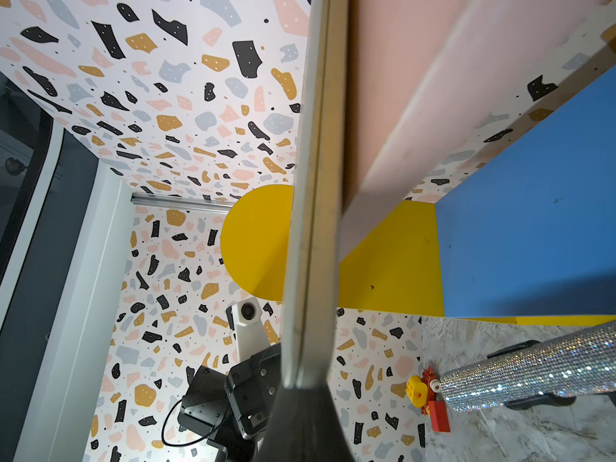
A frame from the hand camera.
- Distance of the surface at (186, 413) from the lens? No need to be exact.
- ~33 centimeters.
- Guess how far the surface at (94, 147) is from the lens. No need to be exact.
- ~62 centimeters.
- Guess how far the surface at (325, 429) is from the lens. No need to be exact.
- ~6 centimeters.
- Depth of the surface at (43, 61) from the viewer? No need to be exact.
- ~40 centimeters.
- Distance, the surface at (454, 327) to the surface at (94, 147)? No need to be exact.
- ~96 centimeters.
